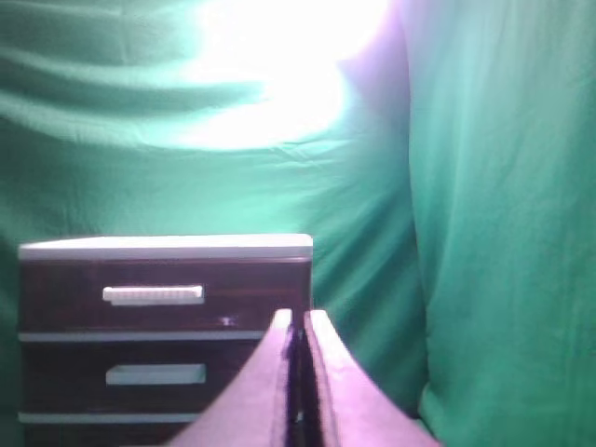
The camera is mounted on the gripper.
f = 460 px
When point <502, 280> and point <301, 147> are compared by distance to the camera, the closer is point <502, 280>.
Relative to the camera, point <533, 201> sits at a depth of 42.6 cm.
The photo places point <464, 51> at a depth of 52.4 cm.
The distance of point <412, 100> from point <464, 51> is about 15.0 cm.
